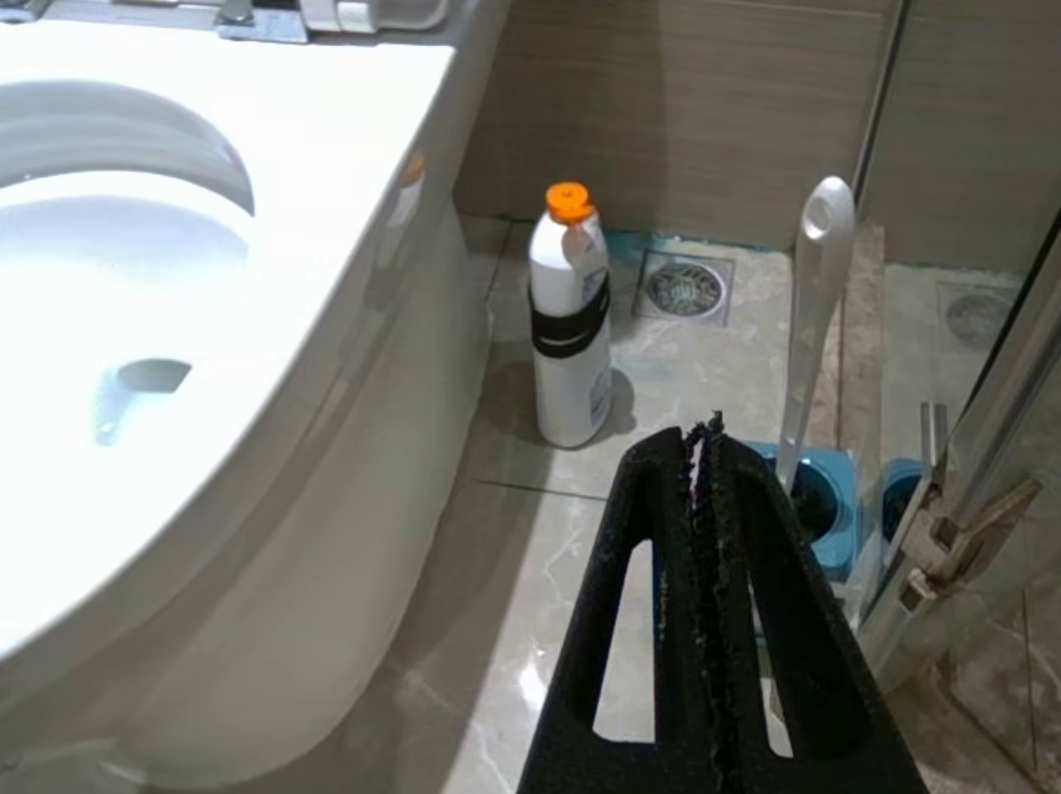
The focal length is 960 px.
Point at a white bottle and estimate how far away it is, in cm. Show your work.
Position in the image: (568, 258)
Edge pixels: (532, 315), (609, 313)
Size in the image = √((609 − 532)² + (315 − 313)²) = 77 px
Real size ≈ 6.4 cm
Distance from the camera = focal length × real size / size in the image = 960 × 6.4 / 77 = 79.8 cm
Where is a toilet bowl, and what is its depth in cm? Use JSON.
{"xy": [68, 317], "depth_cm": 64.7}
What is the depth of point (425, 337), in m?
0.807
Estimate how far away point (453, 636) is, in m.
0.814
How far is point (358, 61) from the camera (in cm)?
56.4
